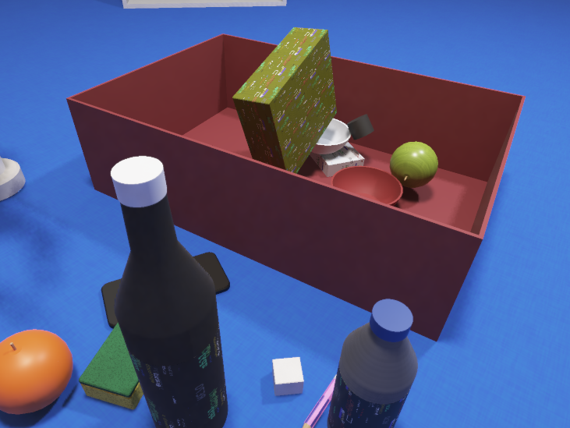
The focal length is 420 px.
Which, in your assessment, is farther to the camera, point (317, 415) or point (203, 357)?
point (317, 415)

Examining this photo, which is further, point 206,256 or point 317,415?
point 206,256

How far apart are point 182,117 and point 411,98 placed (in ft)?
1.495

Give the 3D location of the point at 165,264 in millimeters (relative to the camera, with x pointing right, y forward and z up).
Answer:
(-80, 279, -34)

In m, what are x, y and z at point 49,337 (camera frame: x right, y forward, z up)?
(-0.243, 0.426, -0.127)

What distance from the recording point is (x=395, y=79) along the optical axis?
2.512 feet

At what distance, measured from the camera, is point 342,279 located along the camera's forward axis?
0.538m

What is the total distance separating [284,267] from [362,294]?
0.115 m

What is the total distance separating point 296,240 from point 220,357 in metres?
0.211

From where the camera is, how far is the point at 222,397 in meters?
0.399

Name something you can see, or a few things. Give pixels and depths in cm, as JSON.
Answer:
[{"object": "bowl", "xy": [369, 183], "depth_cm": 73.8}, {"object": "bottle", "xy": [168, 313], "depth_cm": 28.8}, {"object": "box", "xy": [288, 100], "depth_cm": 61.3}]

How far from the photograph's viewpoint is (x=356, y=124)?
2.471 feet

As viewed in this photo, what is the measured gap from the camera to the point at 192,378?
1.097ft

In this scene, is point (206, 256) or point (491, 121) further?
point (491, 121)

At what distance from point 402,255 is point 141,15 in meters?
1.571

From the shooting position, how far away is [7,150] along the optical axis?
0.824 meters

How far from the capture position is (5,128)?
0.895 metres

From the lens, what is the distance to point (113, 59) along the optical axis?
4.064ft
